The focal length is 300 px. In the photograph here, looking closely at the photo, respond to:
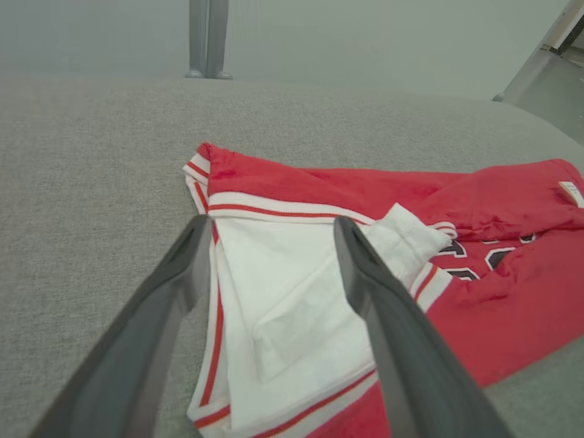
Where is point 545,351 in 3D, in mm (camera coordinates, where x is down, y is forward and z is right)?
(85, 202, 163)

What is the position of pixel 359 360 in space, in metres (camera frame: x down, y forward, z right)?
(0.069, 0.150, 0.033)

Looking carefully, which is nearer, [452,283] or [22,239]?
[22,239]

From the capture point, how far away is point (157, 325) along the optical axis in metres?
0.065

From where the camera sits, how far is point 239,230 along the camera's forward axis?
0.597 feet

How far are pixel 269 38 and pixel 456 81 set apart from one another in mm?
617

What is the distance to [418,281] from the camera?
0.186m

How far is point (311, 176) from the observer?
0.218m

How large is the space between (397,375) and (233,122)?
0.266 metres

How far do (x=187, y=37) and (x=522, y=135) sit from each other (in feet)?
2.003

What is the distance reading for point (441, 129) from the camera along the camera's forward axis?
1.255ft

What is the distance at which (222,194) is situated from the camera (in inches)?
7.33

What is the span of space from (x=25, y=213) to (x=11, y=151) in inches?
2.71

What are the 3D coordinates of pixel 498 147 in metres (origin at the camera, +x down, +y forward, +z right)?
(-0.091, 0.393, 0.261)

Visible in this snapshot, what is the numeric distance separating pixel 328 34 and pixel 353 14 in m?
0.067

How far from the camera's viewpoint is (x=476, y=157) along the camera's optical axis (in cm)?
35.4

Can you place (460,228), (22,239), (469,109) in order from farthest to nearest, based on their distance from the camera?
(469,109)
(460,228)
(22,239)

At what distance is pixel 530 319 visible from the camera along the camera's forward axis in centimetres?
20.9

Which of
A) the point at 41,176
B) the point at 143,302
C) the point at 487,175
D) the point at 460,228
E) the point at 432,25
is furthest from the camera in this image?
the point at 432,25

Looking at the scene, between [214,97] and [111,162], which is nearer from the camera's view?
[111,162]

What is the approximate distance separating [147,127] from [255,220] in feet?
0.475

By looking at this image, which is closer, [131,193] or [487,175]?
[131,193]

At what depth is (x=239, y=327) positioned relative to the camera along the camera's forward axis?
15.0 centimetres
